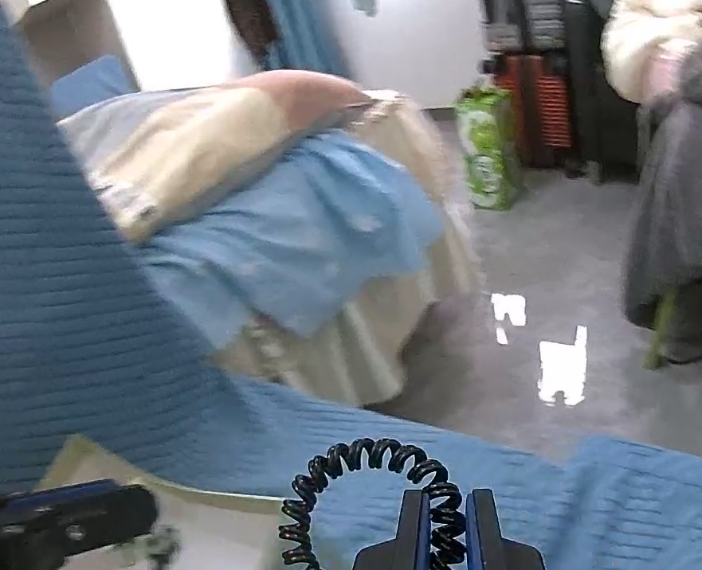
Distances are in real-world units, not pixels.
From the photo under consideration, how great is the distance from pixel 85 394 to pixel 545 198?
4.438 feet

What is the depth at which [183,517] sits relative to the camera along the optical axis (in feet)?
1.187

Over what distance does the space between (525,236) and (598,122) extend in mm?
445

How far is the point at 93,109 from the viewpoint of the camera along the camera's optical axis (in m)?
0.576

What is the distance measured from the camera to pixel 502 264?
3.885 ft

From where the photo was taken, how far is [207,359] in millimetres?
492

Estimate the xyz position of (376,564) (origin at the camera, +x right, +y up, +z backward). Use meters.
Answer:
(0.003, -0.054, -0.084)

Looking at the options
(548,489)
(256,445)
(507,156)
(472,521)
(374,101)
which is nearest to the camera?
(472,521)

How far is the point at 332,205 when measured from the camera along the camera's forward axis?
636 mm

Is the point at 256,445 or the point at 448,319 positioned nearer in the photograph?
the point at 256,445

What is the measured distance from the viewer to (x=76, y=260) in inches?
15.01

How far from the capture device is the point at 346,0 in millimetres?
2110

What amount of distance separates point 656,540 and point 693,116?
0.573m

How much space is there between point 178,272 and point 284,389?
0.166 meters

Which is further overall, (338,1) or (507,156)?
(338,1)

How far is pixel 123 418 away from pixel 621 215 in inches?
51.20

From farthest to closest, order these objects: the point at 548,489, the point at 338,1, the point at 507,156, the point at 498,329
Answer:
the point at 338,1, the point at 507,156, the point at 498,329, the point at 548,489

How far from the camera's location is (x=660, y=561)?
214 millimetres

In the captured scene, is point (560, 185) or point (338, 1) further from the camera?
point (338, 1)

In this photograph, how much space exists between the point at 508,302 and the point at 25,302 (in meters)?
0.953

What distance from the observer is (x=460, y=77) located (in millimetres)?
2081

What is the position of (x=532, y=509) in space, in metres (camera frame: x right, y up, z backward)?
(0.114, -0.142, -0.272)

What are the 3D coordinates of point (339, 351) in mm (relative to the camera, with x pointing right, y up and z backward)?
(-18, -97, -719)
